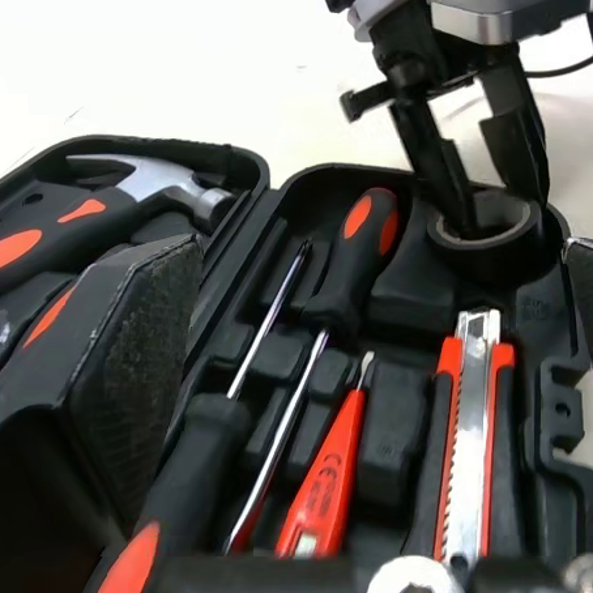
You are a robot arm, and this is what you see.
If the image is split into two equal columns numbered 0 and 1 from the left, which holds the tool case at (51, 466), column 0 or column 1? column 0
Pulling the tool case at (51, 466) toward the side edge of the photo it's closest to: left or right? left
